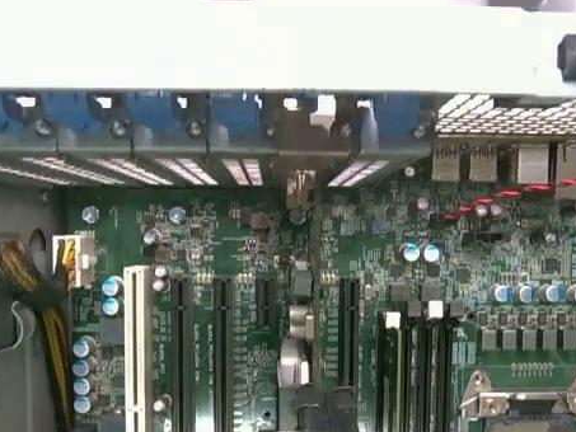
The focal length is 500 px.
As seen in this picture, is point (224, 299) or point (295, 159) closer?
point (295, 159)

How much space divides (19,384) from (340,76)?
192 mm

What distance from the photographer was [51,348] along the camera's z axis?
228 millimetres

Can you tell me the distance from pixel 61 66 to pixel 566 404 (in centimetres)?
26.9

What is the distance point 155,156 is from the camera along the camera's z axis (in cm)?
15.0

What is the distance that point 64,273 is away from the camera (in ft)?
0.67

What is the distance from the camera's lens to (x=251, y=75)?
98 mm

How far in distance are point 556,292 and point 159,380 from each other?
0.660 feet

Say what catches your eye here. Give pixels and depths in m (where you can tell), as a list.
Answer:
- gpu (295,366)
- processor socket (533,422): 0.245 m

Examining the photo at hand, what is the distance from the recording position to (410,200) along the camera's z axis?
0.819 ft

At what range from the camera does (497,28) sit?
0.10m

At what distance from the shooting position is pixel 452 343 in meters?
0.24

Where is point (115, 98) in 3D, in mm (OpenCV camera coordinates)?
(-45, -30, 133)

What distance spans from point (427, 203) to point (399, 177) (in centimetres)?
2.0

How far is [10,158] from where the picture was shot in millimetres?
149

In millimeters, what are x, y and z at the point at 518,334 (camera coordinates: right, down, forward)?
(116, 60, 246)

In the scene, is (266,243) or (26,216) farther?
(266,243)

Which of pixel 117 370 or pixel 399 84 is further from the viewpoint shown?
pixel 117 370
